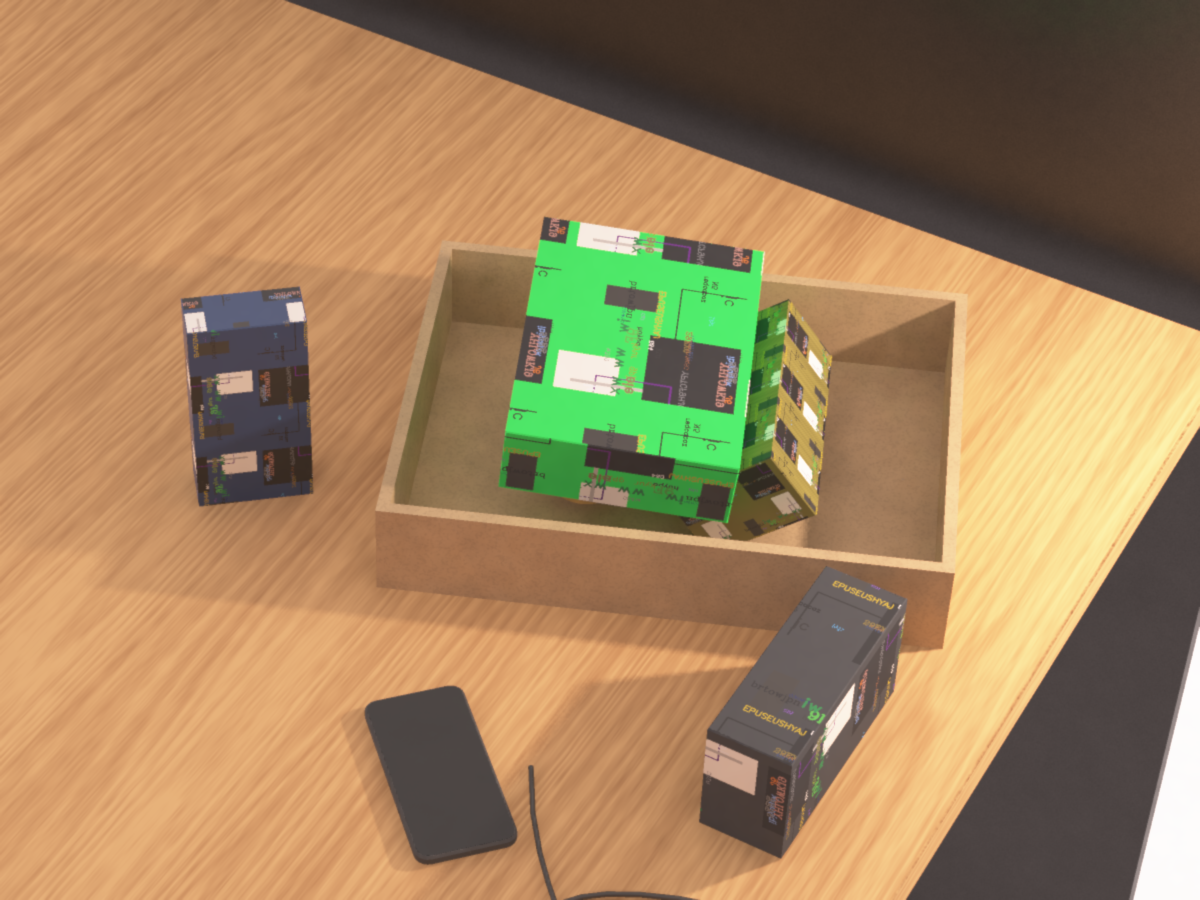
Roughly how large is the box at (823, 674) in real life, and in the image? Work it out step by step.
Physical size: about 19.6 cm
Edge pixels: (719, 831), (881, 589)
Size in pixels = sqrt((881 - 719)^2 + (831 - 589)^2) = 291 px
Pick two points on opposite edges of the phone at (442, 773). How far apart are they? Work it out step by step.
Physical size: about 7.0 cm
Edge pixels: (391, 791), (488, 757)
Size in pixels = sqrt((488 - 391)^2 + (791 - 757)^2) = 103 px
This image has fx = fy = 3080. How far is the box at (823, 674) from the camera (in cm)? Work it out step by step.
Distance = focal length * physical size / size in pixels = 3080 * 19.6 / 291 = 207.5 cm
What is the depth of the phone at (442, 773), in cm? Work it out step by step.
Distance = focal length * physical size / size in pixels = 3080 * 7.0 / 103 = 209.3 cm
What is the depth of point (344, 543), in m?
2.21
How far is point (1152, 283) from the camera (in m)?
2.46
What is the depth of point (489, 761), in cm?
205.2
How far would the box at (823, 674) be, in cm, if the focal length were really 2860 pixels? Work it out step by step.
Distance = focal length * physical size / size in pixels = 2860 * 19.6 / 291 = 192.6 cm
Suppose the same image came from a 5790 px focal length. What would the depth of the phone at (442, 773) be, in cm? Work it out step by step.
Distance = focal length * physical size / size in pixels = 5790 * 7.0 / 103 = 393.5 cm
